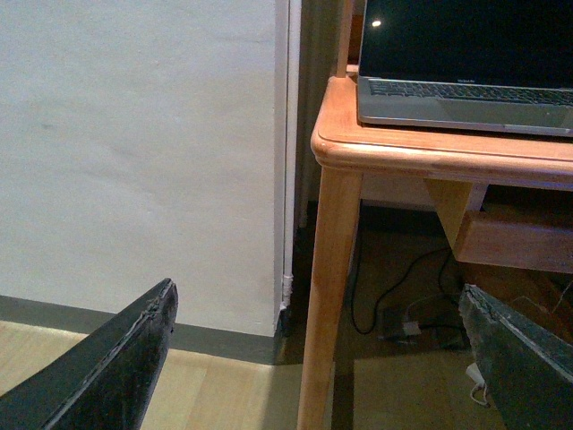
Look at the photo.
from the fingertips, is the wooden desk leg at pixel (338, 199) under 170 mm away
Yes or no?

no

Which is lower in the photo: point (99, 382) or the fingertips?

point (99, 382)

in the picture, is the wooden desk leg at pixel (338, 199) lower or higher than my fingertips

higher

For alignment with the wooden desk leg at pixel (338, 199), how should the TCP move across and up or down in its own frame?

44 mm to the right, 88 mm down

